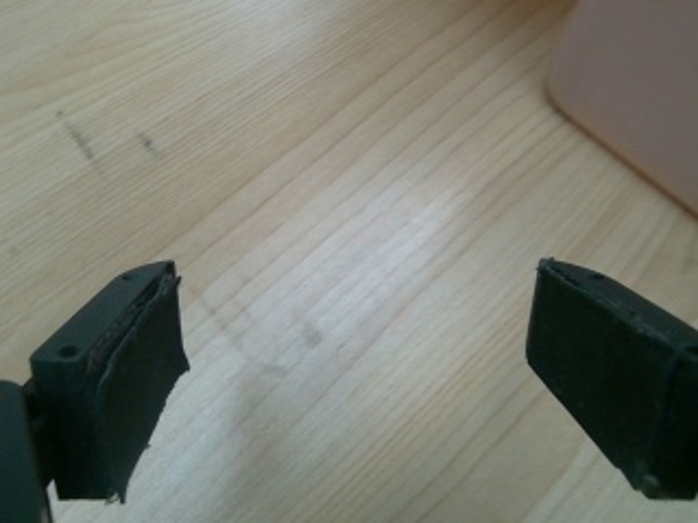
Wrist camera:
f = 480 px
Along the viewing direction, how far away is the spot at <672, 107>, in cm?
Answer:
Around 16.6 cm
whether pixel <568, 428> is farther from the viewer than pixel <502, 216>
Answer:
No
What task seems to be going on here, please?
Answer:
Moving an open, empty gripper over a surface
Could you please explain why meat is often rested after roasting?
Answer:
Resting roasted meat helps it keep more of its juices when it is sliced.
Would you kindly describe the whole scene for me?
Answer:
Two dark gripper fingers with rough edges are spread apart above a light wooden surface. The wood has visible grain and a few dark marks. Part of a smooth, pinkish object with a rounded corner shows at the upper right.
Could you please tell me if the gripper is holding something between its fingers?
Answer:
No, there is nothing between the gripper's fingers.
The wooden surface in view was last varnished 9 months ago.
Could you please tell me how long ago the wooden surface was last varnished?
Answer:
The wooden surface was last varnished 9 months ago.
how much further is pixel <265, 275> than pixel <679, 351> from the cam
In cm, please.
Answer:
Around 9.6 cm
